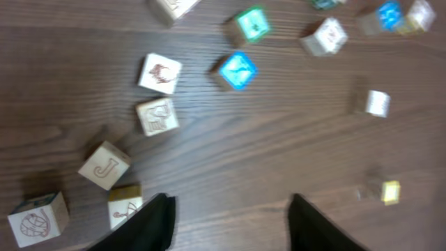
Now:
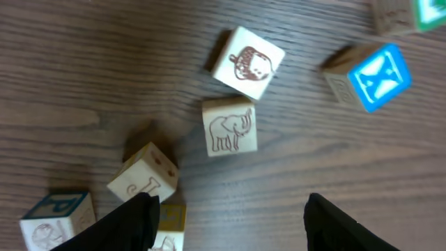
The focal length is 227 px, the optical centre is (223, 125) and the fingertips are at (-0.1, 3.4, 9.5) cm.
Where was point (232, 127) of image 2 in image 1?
[159, 113]
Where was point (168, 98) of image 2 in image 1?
[112, 107]
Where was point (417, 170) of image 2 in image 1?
[287, 127]
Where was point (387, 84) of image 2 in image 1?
[245, 73]
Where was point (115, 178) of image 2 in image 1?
[83, 165]
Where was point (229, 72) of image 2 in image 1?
[148, 80]
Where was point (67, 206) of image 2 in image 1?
[45, 200]
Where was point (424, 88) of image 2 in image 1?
[274, 74]
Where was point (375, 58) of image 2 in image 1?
[231, 60]
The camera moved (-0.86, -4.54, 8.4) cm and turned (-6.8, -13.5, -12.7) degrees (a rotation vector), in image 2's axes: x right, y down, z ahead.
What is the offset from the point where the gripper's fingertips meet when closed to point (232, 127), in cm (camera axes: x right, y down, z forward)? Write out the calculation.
In image 1: (159, 113)
Lens distortion: small
With the camera's turn undone = (159, 113) rotated by (6.8, 13.5, 12.7) degrees = (220, 79)
Shift in y = 79 - 127 = -48 px
Pixels from centre = 79 - 125 = -46 px
Depth = (focal length · move down - pixels from centre · move ahead) / shift = (227 · (-4.54) - (-46) · 8.4) / (-48) = (-1030.58 - (-386.4)) / (-48) = -644.18 / (-48) = 13.4 cm
Right of the camera = (x - centre x) · depth / focal length = (232 - 223) · 13.4 / 227 = 0.5 cm
Down from the camera = (y - centre y) · depth / focal length = (127 - 125) · 13.4 / 227 = 0.1 cm
Offset = (right, down, depth) - fingertips = (0.5, 0.1, 13.4) - (-0.1, 3.4, 9.5) = (0.6, -3.3, 3.9) cm
Would closing now pinch that exact spot? no
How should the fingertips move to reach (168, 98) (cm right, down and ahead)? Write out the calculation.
In image 1: (112, 107)
Lens distortion: small
With the camera's turn undone = (112, 107) rotated by (6.8, 13.5, 12.7) degrees = (179, 65)
Shift in y = 65 - 98 = -33 px
Pixels from centre = 65 - 125 = -60 px
Depth = (focal length · move down - pixels from centre · move ahead) / shift = (227 · (-4.54) - (-60) · 8.4) / (-33) = (-1030.58 - (-504)) / (-33) = -526.58 / (-33) = 16.0 cm
Right of the camera = (x - centre x) · depth / focal length = (168 - 223) · 16.0 / 227 = -3.9 cm
Down from the camera = (y - centre y) · depth / focal length = (98 - 125) · 16.0 / 227 = -1.9 cm
Offset = (right, down, depth) - fingertips = (-3.9, -1.9, 16.0) - (-0.1, 3.4, 9.5) = (-3.8, -5.3, 6.5) cm
Would closing now pinch that exact spot? no
